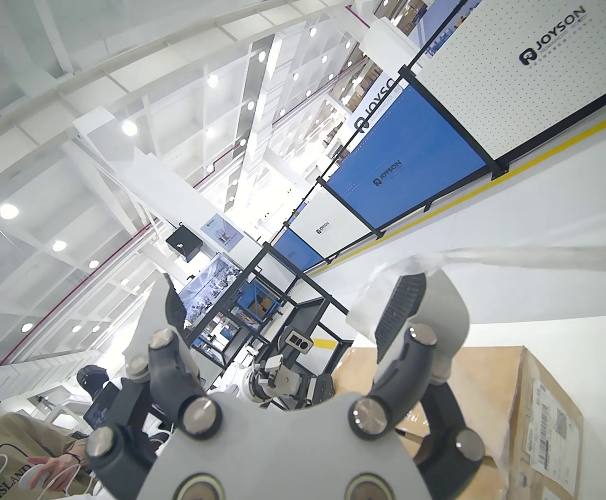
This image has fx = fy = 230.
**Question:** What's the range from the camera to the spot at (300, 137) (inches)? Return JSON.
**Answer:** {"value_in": 223.6}

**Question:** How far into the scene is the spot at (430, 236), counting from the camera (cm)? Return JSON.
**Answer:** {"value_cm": 195.6}

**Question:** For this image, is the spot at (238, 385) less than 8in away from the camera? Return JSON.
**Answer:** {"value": false}

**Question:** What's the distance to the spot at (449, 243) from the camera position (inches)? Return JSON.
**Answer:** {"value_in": 65.9}

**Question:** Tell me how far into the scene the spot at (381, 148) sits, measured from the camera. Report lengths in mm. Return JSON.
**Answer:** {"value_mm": 2132}

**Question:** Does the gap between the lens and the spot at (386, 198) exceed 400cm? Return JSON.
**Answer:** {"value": false}

